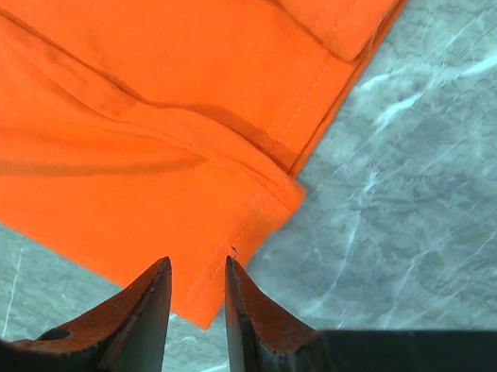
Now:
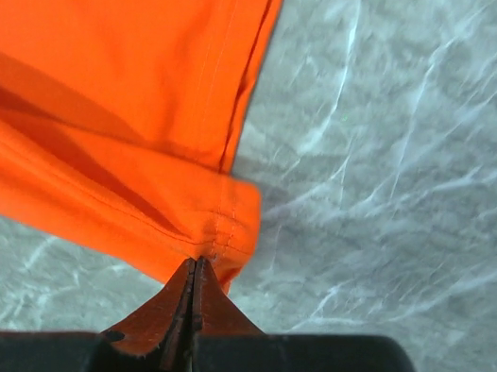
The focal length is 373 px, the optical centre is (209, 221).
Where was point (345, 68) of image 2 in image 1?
[344, 259]
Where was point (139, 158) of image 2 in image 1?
hidden
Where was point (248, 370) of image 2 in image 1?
on the gripper
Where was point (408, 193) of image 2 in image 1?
hidden
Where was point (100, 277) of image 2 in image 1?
out of view
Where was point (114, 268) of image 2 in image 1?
out of view
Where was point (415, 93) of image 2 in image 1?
[398, 283]
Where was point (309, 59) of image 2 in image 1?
[316, 250]
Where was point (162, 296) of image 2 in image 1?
on the gripper
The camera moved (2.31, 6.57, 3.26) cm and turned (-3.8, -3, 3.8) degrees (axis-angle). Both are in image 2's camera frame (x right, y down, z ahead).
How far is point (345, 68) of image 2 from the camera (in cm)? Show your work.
Match in image 1: (344, 259)
Lens distortion: small
Without the rotation = (344, 259) rotated by (3.8, 3, -3.8) degrees = (367, 225)
Disparity in y = 225 - 68 = 157 px
Pixels from centre = 225 - 221 = 4 px
Depth = (focal length * move down - pixels from centre * move ahead) / disparity = (373 * 6.57 - 4 * 3.26) / 157 = (2450.61 - 13.04) / 157 = 2437.57 / 157 = 15.5 cm
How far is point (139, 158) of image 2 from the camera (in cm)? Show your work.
Match in image 1: hidden, so can't triangulate
Depth by eye ≈ 17.9 cm
